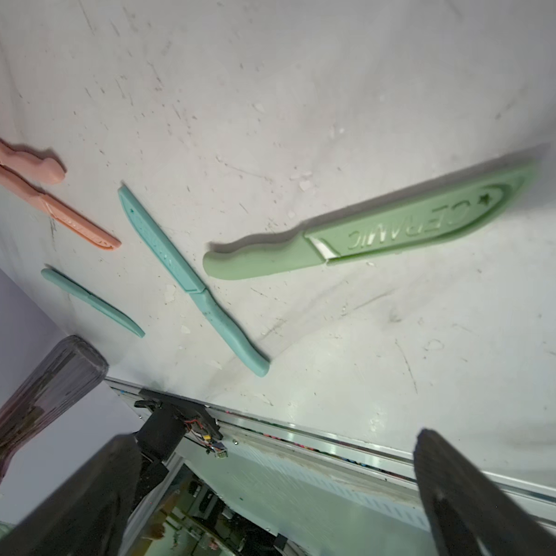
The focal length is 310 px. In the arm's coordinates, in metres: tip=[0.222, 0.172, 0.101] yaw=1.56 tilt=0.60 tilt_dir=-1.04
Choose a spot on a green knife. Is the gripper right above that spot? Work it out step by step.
Green knife: at (361, 235)
Spot straight below the gripper: (367, 267)
Error right in the picture ≈ -0.005 m
Error up in the picture ≈ 0.019 m
Picture right, in the arm's axes = (cos(yaw), sin(yaw)) = (cos(1.56), sin(1.56)) = (0.011, 1.000)
Picture up, in the arm's axes = (-sin(yaw), cos(yaw)) = (-1.000, 0.011)
Move = error right × picture right + error up × picture up = -0.005 × (0.011, 1.000) + 0.019 × (-1.000, 0.011) = (-0.019, -0.005) m
Target = tip + move = (0.222, 0.172) + (-0.019, -0.005) = (0.203, 0.167) m
Length of the move = √((-0.019)² + (-0.005)²) = 0.01965 m
Lined up (within 0.02 m)? 0.01965 < 0.02, so yes
